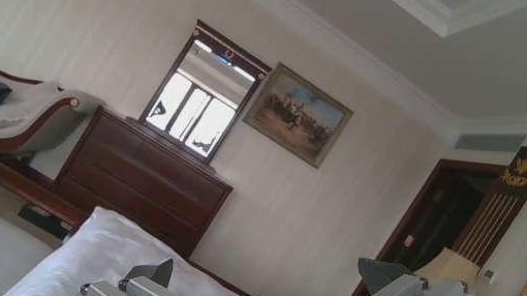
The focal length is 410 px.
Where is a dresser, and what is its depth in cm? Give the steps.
Position in the image: (122, 168)
Edge pixels: (76, 146), (209, 225)
Apparent size = √((209 − 76)² + (225 − 146)²) = 155 px
Physical size ≈ 113.0 cm
Depth = focal length × physical size ÷ apparent size = 410 × 113.0 ÷ 155 = 298.9 cm
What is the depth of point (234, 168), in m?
3.579
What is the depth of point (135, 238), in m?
1.499
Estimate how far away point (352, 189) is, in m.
3.728
